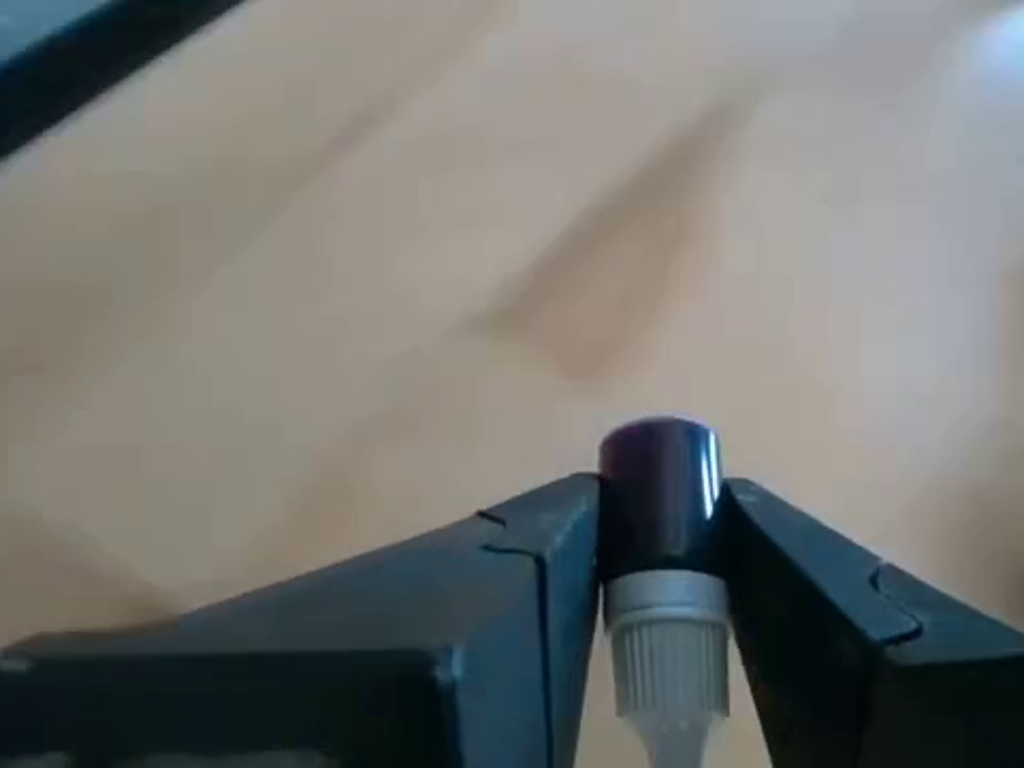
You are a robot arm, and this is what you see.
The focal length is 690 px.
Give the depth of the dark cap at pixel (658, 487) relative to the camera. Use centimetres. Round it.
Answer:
roughly 9 centimetres
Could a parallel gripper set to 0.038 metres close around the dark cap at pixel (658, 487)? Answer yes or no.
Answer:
yes
